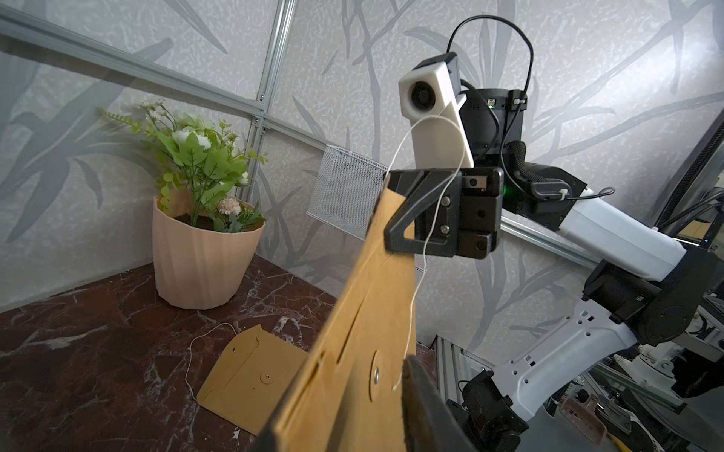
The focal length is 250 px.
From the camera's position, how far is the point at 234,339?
484mm

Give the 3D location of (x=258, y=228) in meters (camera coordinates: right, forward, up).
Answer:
(-0.226, 0.562, -0.007)

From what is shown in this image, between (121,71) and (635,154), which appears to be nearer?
(121,71)

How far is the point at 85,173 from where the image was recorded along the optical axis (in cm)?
44.7

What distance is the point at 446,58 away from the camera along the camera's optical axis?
0.18 metres

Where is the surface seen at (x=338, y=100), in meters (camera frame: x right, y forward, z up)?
(-0.063, 0.720, 0.330)

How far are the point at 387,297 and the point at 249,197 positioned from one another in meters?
0.80

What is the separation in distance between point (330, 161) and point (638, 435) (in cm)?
103.4

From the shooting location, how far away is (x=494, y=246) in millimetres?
211

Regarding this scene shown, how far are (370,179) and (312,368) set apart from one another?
616 millimetres

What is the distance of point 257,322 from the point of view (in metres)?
0.55

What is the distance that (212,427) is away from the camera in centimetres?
35.5

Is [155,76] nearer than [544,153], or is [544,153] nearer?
[155,76]

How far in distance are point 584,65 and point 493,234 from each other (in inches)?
24.60

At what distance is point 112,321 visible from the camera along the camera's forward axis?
43.3 centimetres

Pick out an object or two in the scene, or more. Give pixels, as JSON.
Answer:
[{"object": "loose string", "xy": [411, 307]}]

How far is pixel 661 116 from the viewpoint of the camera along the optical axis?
1.778 feet
